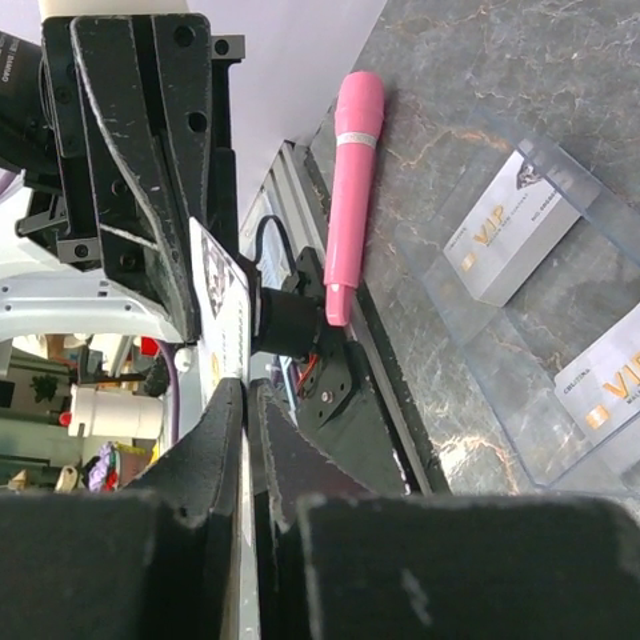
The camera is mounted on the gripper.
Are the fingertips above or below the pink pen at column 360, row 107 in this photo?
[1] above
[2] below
[2] below
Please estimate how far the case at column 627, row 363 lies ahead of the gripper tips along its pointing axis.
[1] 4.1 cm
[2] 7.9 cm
[2] 7.9 cm
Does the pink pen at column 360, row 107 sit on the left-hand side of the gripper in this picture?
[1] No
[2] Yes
[1] No
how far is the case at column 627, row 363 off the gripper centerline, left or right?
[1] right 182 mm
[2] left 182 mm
[1] right 182 mm
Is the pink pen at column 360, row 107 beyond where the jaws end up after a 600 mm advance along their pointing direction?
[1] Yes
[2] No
[2] No
